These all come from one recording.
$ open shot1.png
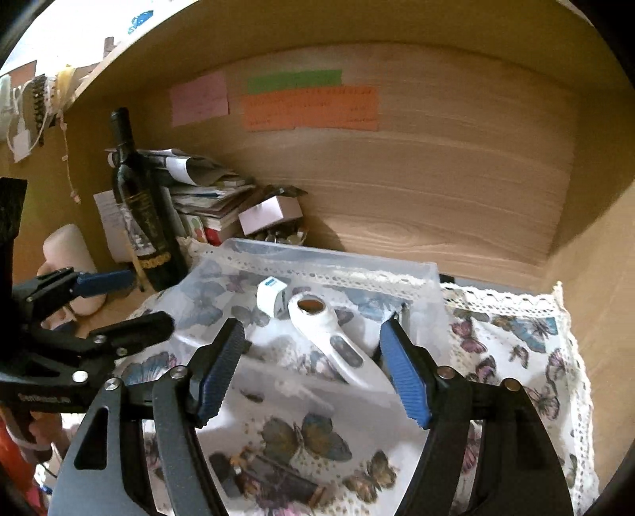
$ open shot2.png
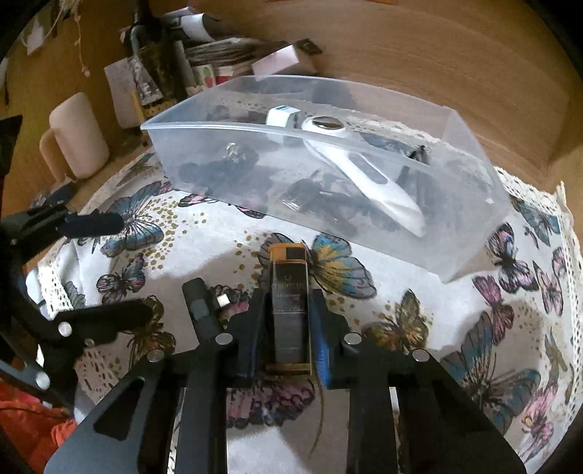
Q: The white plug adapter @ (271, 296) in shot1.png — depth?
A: Depth: 27.1 centimeters.
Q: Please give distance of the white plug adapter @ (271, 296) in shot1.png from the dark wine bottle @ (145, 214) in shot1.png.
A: Approximately 21.0 centimeters.
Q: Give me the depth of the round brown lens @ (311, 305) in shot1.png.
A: About 25.2 centimeters from the camera.
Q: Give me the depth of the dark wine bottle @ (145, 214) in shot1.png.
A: It's 27.6 centimeters away.
